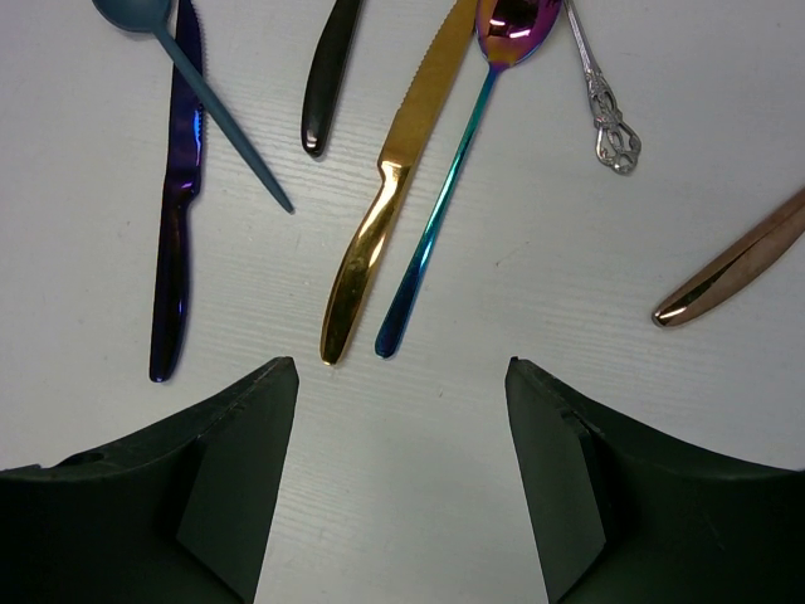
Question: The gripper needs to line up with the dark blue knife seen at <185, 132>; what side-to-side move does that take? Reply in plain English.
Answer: In the left-right direction, the dark blue knife seen at <185, 132> is displaced from the claw by 115 millimetres to the left.

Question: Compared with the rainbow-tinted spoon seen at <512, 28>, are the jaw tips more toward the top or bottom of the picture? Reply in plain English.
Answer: The jaw tips are closer to the bottom edge than the rainbow-tinted spoon seen at <512, 28>.

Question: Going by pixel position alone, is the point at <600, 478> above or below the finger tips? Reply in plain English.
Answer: The point at <600, 478> appears below the finger tips in the 2D image.

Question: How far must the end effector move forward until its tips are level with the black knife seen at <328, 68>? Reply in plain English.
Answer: The along-axis distance from the fingertips to the black knife seen at <328, 68> works out to 173 millimetres.

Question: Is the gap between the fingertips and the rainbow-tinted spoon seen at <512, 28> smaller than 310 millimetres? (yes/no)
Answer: yes

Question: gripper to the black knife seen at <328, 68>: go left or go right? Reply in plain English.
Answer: To center on the black knife seen at <328, 68>, the arm must translate left.

